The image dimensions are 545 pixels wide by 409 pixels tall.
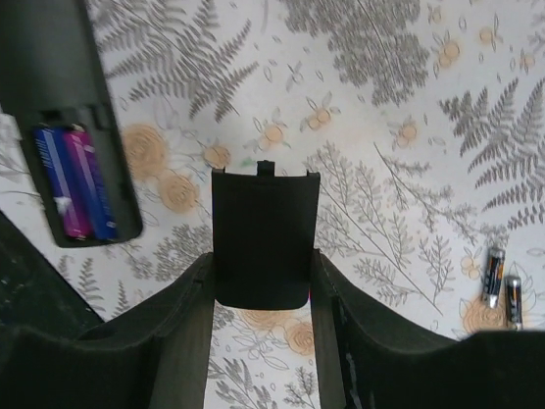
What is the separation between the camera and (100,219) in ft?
0.491

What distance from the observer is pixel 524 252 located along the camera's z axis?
27.9 centimetres

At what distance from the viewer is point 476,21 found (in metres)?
0.258

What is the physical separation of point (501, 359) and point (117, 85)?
29.1 centimetres

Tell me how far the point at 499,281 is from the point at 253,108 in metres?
0.214

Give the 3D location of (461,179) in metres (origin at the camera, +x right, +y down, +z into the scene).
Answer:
(0.134, -0.017, 0.273)

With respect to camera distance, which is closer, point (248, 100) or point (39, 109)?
point (39, 109)

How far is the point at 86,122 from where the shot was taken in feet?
0.447

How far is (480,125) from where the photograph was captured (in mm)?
267

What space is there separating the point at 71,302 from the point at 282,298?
0.749ft

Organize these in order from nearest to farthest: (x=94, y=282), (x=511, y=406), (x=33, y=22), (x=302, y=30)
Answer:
(x=511, y=406) < (x=33, y=22) < (x=302, y=30) < (x=94, y=282)

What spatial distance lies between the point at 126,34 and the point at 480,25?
9.49 inches

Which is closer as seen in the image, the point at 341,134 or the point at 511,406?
the point at 511,406

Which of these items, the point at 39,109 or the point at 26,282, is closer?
the point at 39,109

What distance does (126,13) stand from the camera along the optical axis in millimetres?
266

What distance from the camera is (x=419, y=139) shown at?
0.888 feet

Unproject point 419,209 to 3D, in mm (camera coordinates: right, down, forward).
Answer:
(105, 4, 278)

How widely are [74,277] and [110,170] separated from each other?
19.1cm

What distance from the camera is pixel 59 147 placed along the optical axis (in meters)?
0.139

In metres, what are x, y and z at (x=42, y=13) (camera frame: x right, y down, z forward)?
(-0.073, -0.061, 0.121)

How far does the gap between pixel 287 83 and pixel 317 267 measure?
176 millimetres

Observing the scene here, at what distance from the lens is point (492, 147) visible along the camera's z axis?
0.883 ft

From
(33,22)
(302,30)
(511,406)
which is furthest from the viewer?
(302,30)
